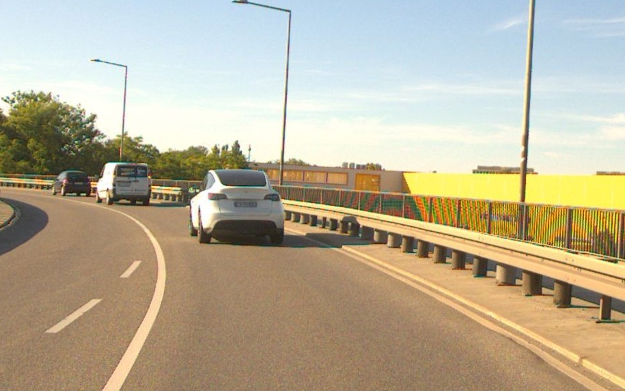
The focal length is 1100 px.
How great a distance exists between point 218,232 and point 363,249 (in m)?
3.63

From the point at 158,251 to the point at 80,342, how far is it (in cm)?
1194

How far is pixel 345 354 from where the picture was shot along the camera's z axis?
943 centimetres

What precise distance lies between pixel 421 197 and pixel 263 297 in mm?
17934

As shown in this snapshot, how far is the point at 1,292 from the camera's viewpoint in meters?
14.4

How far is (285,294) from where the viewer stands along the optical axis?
14207mm

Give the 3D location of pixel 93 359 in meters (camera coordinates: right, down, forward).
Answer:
(-1.80, 1.28, 9.17)

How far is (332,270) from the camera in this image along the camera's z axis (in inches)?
714

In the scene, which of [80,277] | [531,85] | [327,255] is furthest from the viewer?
[531,85]

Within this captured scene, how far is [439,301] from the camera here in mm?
13516

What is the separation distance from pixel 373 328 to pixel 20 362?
3678 mm

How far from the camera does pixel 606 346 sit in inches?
372

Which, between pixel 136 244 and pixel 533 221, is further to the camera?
pixel 136 244

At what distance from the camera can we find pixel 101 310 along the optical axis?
1248cm

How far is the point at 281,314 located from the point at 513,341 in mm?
3102

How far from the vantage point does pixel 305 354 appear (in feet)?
31.0

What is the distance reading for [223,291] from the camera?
1472cm

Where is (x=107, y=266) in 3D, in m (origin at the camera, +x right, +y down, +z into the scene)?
(-3.40, 1.11, 18.49)

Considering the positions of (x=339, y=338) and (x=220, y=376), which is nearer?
(x=220, y=376)

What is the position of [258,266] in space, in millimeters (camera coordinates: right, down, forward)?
(-903, 1131, 18625)

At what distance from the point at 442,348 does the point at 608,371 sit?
1.70 metres

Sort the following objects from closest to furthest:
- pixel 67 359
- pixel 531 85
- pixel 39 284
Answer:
pixel 67 359 → pixel 39 284 → pixel 531 85

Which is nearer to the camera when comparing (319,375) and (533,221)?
(319,375)
